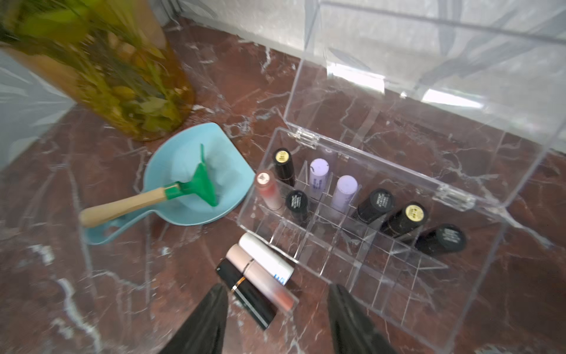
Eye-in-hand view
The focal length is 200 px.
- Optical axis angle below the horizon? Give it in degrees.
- 65 degrees
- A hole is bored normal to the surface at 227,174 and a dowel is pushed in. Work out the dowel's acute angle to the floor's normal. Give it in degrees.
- 1 degree
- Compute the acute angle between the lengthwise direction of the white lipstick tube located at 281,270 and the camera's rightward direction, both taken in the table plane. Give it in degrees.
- 36 degrees
